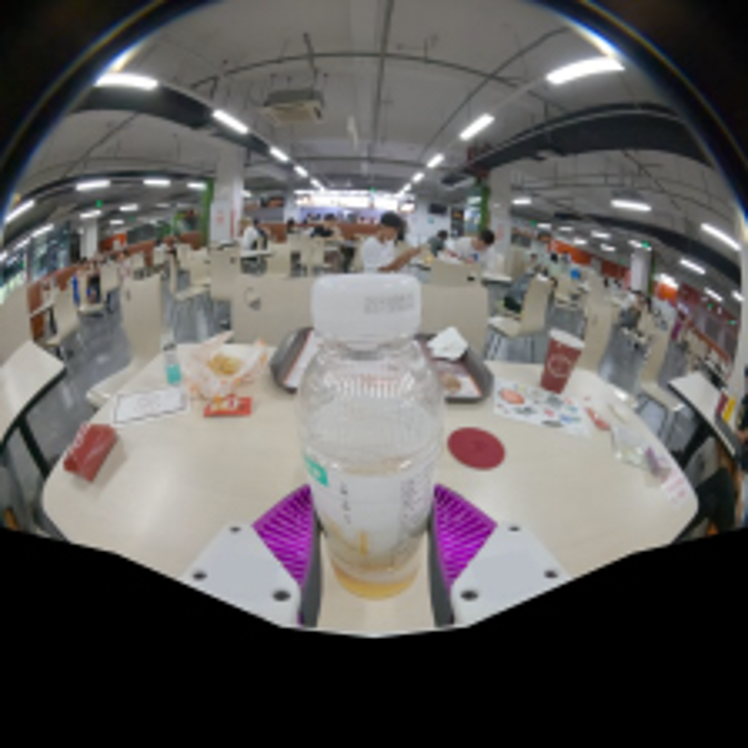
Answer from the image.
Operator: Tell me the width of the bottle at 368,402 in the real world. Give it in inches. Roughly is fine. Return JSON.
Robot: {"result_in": 2}
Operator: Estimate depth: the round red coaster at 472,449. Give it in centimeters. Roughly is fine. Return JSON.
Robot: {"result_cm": 40}
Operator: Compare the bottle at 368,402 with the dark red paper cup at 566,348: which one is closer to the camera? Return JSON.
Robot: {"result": "bottle"}
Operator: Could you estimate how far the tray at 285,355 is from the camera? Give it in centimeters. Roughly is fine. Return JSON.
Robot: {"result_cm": 56}
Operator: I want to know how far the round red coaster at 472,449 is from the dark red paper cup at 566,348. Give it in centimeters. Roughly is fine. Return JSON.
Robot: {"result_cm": 33}
